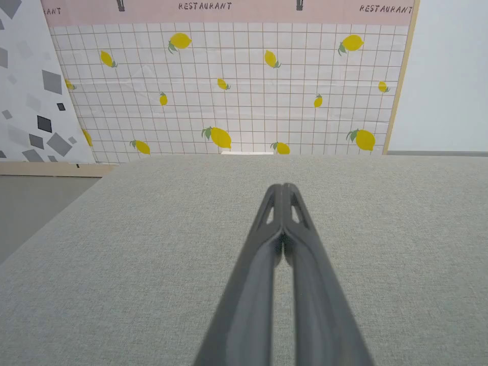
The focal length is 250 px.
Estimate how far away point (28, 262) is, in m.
0.279
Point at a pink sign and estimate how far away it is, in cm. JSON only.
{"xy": [349, 13], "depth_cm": 79.7}
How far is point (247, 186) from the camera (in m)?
0.391
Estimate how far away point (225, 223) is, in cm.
31.6
